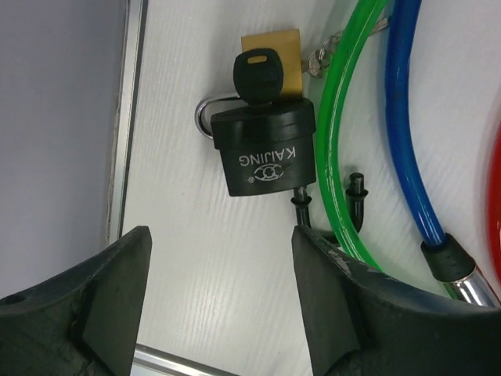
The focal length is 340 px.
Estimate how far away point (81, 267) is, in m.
0.098
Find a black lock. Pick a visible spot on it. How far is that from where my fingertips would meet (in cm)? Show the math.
Where the fingertips would meet: pixel (221, 231), depth ≈ 14.9 cm
Black lock: pixel (263, 133), depth ≈ 18.3 cm
Ahead = object depth - fingertip depth = 18.3 - 14.9 = 3.4 cm
Right of the fingertips ≈ 2.2 cm
Down from the fingertips ≈ -4.9 cm
Distance = √(ahead² + right² + down²) = √(3.4² + 2.2² + (-4.9)²) = 6.4 cm
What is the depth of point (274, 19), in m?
0.185
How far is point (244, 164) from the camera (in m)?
0.193
